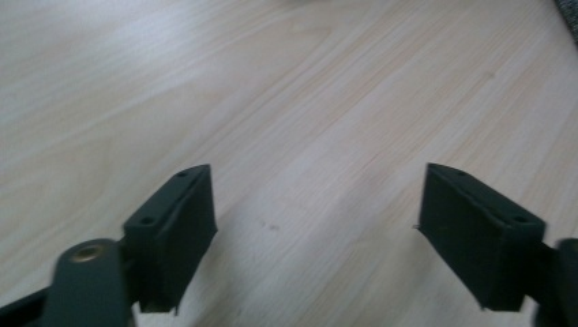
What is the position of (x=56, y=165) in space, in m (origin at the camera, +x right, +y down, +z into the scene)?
(-0.100, 0.001, 0.125)

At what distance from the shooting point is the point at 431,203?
9.1 centimetres

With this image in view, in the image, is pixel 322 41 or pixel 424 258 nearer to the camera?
pixel 424 258

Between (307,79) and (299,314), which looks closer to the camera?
(299,314)

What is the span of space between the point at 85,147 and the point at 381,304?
13.9cm

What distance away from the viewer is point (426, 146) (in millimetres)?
141

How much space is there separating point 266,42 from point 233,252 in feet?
0.390

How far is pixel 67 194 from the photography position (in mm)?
120

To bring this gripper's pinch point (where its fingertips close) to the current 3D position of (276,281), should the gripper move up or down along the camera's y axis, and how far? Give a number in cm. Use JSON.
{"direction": "down", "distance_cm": 3.6}

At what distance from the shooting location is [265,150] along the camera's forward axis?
135mm

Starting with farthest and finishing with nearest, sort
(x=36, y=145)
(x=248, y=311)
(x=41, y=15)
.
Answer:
1. (x=41, y=15)
2. (x=36, y=145)
3. (x=248, y=311)

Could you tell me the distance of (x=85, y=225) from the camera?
0.114 metres

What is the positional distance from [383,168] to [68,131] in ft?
0.474

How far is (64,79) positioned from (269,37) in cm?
10.9

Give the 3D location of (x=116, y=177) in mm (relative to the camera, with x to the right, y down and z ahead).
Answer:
(-73, 6, 124)

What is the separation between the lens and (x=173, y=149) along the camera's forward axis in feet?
0.436

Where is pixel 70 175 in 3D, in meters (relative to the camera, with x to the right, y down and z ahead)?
(-0.092, 0.005, 0.124)

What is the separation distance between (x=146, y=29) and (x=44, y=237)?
12.2 centimetres

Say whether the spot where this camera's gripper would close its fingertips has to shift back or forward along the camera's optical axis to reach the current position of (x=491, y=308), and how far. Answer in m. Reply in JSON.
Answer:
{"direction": "back", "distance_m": 0.045}

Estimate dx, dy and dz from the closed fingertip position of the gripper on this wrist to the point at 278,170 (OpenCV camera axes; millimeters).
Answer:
(-14, -4, 17)

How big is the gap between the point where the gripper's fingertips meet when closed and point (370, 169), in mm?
34

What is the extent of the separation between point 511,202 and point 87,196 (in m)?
0.144

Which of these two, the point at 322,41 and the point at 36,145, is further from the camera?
the point at 322,41

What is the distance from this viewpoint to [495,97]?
159mm

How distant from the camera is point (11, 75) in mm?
147

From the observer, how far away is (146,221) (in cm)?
6.7

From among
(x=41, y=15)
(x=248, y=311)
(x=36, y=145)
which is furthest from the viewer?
(x=41, y=15)
